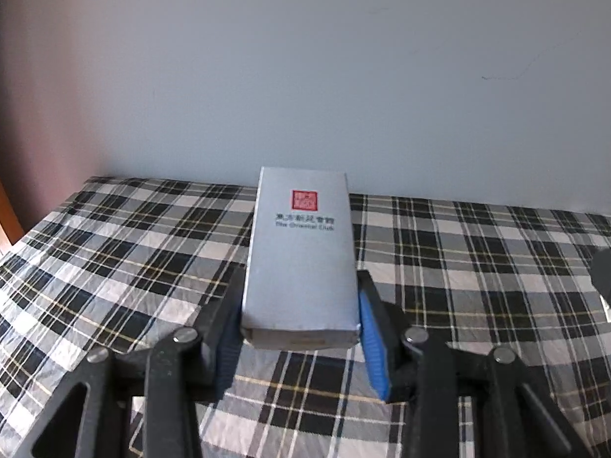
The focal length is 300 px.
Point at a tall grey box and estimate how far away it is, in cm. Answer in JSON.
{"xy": [300, 260], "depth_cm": 10.6}
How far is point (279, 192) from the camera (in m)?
0.13
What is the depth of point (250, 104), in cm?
29.7
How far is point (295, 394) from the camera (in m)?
0.14
